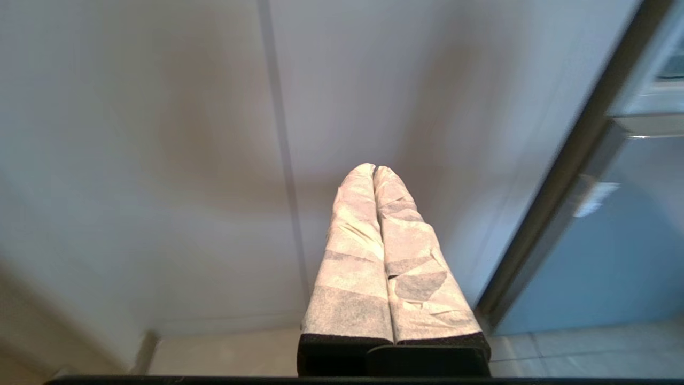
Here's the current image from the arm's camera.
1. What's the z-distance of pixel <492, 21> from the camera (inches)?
approx. 19.7 inches
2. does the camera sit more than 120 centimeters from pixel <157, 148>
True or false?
false
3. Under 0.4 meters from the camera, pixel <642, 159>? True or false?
false
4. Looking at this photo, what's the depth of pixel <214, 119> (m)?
approx. 0.574 meters
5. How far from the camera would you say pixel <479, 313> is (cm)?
approx. 115.3 centimeters
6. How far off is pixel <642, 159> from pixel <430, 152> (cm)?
approx. 36.4 centimeters
